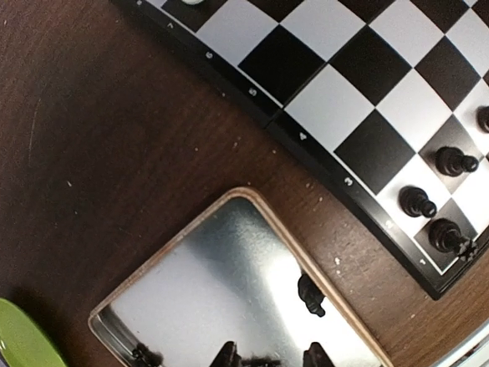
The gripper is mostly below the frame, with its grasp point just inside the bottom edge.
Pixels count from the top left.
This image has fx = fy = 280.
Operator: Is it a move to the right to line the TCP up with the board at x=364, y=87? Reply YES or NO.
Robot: YES
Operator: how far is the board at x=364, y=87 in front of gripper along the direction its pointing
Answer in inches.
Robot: 3.0 inches
